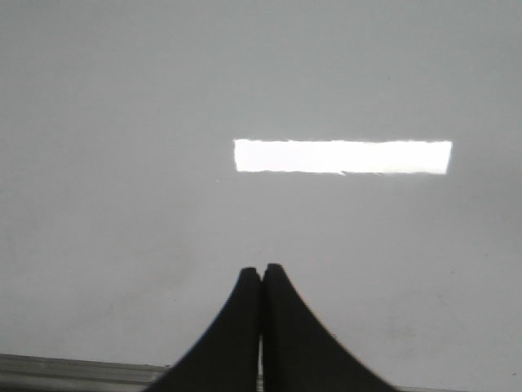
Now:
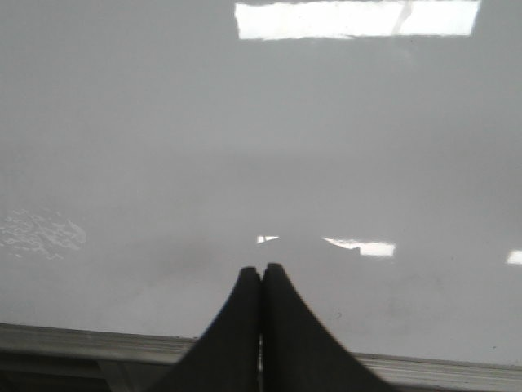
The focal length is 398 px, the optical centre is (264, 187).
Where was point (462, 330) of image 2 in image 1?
[473, 353]
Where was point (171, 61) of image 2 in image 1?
[172, 91]
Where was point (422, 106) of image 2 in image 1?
[403, 128]
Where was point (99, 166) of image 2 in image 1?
[89, 180]
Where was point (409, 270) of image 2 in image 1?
[406, 284]
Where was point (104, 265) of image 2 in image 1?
[75, 280]
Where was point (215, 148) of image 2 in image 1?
[207, 163]
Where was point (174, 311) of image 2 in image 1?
[146, 333]
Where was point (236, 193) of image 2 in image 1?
[225, 206]
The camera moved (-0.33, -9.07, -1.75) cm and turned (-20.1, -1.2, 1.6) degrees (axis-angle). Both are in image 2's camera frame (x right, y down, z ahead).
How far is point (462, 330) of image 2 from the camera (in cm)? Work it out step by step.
Match in image 1: (473, 353)
Lens distortion: small
With the camera's turn undone = (473, 353) rotated by (20.1, 1.2, -1.6) degrees = (470, 200)
Parallax in y = 200 - 330 = -130 px
Pixels from centre = 200 - 187 = 13 px
Depth = (focal length · move down - pixels from centre · move ahead) / parallax = (398 · (-9.07) - 13 · (-1.75)) / (-130) = (-3609.86 - (-22.75)) / (-130) = -3587.11 / (-130) = 27.6 cm
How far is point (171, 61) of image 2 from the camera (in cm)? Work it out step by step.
Match in image 1: (172, 91)
Lens distortion: small
With the camera's turn undone = (172, 91) rotated by (20.1, 1.2, -1.6) degrees = (161, -74)
Parallax in y = -74 - 61 = -135 px
Pixels from centre = -74 - 187 = -261 px
Depth = (focal length · move down - pixels from centre · move ahead) / parallax = (398 · (-9.07) - (-261) · (-1.75)) / (-135) = (-3609.86 - 456.75) / (-135) = -4066.61 / (-135) = 30.1 cm
